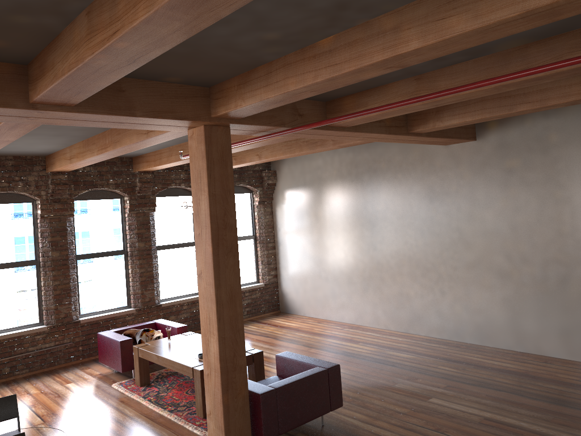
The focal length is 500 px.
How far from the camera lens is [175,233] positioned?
977cm

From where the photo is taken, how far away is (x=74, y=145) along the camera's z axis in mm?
7060

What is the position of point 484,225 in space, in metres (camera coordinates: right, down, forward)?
(2.89, 0.45, 7.50)

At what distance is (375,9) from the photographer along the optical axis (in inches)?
115

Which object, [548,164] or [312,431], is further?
[548,164]

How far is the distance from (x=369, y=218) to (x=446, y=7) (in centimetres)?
663

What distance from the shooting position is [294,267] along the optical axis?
35.2ft

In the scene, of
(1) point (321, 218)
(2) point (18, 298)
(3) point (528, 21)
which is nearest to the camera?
(3) point (528, 21)

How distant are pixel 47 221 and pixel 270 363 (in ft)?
13.8

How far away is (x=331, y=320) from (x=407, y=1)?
796cm

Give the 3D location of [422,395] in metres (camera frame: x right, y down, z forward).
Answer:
(1.53, 2.33, 5.82)

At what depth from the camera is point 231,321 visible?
15.0 ft

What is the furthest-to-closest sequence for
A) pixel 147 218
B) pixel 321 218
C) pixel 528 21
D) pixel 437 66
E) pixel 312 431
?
pixel 321 218
pixel 147 218
pixel 312 431
pixel 437 66
pixel 528 21

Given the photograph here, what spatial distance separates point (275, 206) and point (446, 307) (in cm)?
446

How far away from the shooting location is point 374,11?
2.94 m

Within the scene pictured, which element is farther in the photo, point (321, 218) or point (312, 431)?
point (321, 218)

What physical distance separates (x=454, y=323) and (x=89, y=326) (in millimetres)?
5973

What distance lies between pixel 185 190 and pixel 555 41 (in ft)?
24.7

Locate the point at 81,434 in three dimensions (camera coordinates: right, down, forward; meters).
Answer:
(-2.26, 2.59, 5.43)

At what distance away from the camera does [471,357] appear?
7.07 metres

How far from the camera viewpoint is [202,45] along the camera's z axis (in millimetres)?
3312

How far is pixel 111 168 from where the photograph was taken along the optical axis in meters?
8.78

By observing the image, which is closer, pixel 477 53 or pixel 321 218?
pixel 477 53
